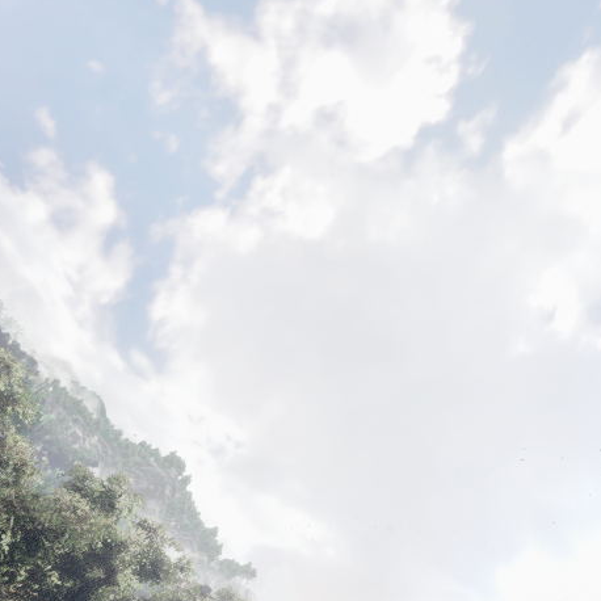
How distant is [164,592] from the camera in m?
13.1

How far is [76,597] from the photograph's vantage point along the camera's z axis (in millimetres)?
13069

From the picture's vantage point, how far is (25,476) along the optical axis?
11.6 meters

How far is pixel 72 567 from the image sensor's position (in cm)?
1265

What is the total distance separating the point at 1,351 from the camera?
17.6 metres
